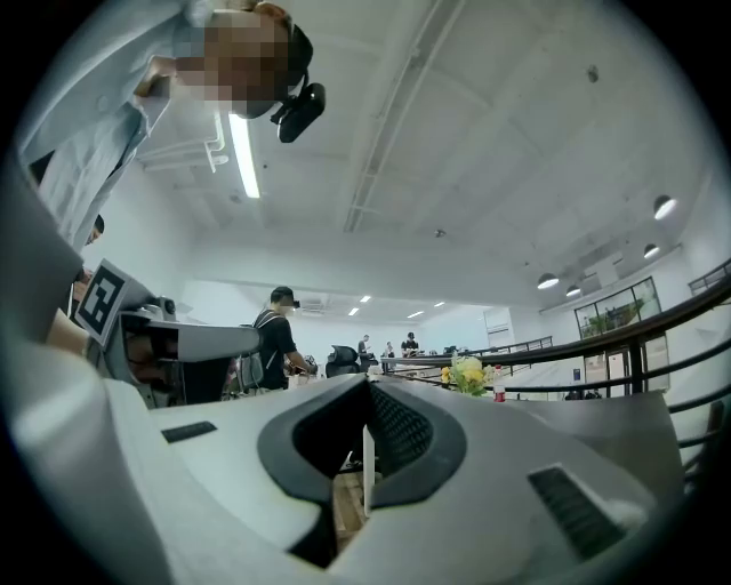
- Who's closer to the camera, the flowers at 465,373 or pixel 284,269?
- The flowers at 465,373 is closer to the camera.
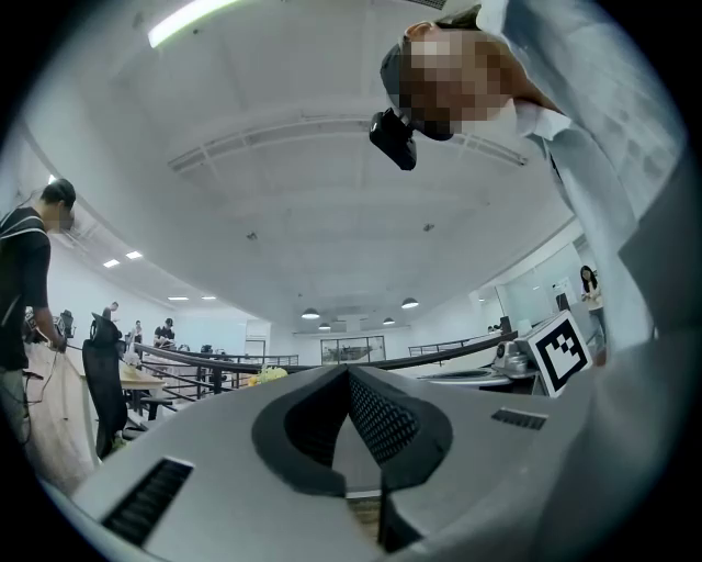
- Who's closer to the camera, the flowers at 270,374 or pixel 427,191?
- The flowers at 270,374 is closer to the camera.
